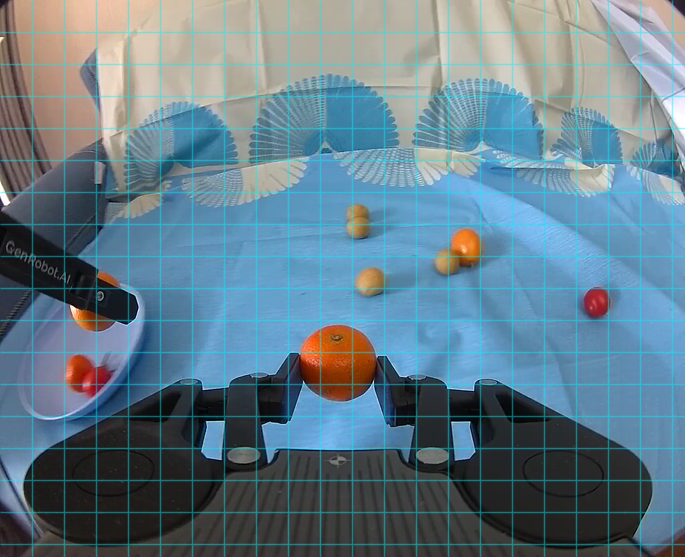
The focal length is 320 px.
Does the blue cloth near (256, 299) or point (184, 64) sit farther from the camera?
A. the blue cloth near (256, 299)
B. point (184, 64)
B.
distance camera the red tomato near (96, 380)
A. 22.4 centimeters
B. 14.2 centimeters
A.
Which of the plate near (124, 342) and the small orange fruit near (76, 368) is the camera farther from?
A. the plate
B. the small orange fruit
A.
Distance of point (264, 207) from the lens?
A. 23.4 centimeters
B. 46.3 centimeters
B.
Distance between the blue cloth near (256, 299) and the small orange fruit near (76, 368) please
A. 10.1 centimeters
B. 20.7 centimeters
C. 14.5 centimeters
B.
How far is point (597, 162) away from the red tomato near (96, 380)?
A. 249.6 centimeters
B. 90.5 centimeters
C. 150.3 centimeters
B.
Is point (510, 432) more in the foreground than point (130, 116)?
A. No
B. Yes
B.
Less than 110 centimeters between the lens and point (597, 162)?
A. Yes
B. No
A.
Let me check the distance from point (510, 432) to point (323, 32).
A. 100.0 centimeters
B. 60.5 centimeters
B.
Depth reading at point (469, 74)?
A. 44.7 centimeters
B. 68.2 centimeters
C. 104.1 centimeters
A.
